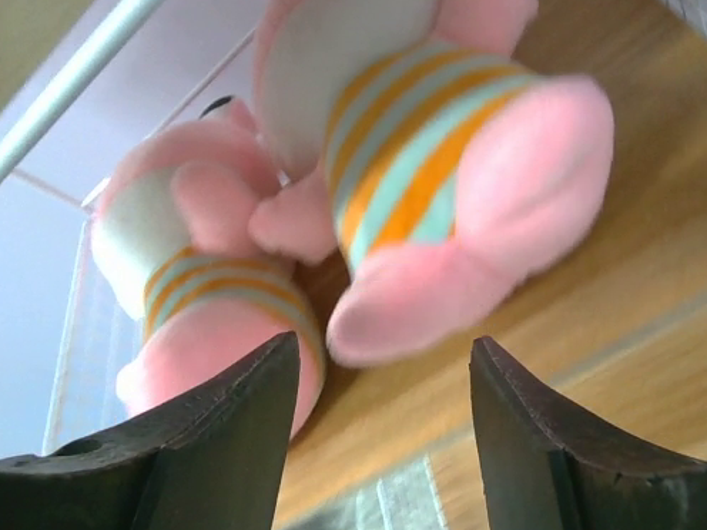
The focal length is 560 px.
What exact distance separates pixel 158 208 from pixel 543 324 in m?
0.160

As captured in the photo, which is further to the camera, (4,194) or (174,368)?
(4,194)

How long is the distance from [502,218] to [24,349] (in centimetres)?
44.1

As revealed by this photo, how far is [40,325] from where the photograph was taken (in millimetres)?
443

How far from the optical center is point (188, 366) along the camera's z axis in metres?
0.181

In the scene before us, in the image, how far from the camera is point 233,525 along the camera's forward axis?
9.5 centimetres

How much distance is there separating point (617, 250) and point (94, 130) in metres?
0.296

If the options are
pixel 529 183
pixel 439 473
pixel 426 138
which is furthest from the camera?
pixel 439 473

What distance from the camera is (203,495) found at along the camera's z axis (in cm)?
8.2

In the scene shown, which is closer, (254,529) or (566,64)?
(254,529)

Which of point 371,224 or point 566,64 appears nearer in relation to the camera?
point 371,224

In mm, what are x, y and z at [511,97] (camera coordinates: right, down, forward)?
(42, -45, 147)

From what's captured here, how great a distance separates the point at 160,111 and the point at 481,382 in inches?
11.04

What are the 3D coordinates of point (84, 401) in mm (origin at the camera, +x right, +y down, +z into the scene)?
(-124, 63, 267)

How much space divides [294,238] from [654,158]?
0.131m

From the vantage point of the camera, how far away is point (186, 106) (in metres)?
0.328

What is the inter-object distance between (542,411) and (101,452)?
0.213 feet

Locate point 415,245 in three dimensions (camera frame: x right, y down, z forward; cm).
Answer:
(1.8, -0.5, 16.1)

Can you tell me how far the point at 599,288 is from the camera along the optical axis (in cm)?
17.5

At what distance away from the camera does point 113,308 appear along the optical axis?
1.019 feet

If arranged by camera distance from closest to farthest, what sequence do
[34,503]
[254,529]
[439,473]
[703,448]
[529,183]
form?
[34,503] → [254,529] → [529,183] → [703,448] → [439,473]

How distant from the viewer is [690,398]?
0.350m

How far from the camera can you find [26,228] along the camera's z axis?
0.373 meters
